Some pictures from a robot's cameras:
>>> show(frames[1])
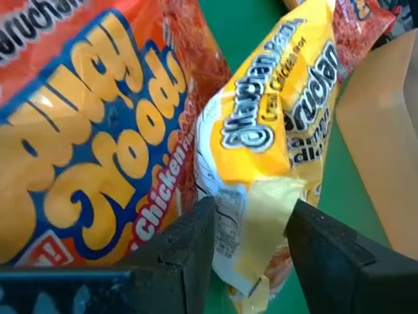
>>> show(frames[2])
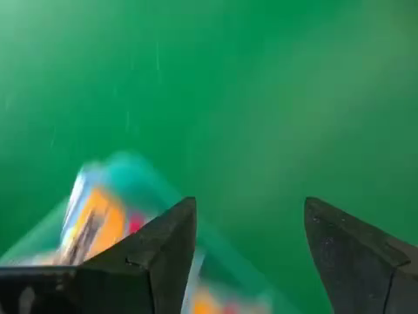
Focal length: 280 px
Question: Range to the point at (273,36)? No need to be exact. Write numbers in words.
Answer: Three hundred thirty-two millimetres

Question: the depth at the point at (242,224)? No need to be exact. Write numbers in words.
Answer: Two hundred ninety-two millimetres

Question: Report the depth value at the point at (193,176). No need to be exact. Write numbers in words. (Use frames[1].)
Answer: One hundred fifteen millimetres

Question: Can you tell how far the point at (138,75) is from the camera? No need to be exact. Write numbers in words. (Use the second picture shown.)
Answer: Three hundred twenty millimetres

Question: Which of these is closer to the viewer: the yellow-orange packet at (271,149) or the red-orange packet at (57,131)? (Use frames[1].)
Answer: The red-orange packet

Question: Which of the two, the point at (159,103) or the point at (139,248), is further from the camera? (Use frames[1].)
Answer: The point at (159,103)

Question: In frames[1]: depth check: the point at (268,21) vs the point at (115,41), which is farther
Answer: The point at (268,21)

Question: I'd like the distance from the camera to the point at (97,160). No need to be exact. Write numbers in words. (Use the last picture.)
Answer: Three hundred three millimetres

